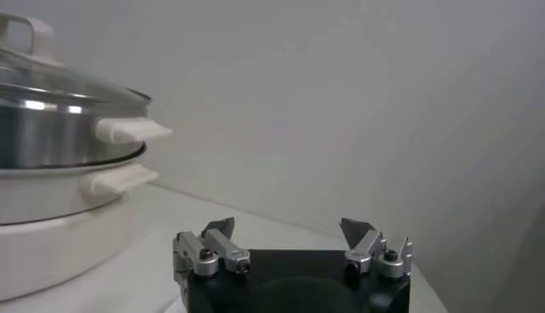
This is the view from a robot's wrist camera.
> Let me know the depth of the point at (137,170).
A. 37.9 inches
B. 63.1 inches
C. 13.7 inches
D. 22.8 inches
C. 13.7 inches
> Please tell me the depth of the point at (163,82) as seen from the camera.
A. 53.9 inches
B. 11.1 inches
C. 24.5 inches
C. 24.5 inches
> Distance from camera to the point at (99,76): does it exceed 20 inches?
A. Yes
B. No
A. Yes
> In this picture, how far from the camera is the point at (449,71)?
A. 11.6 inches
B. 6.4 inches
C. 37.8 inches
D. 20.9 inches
D. 20.9 inches
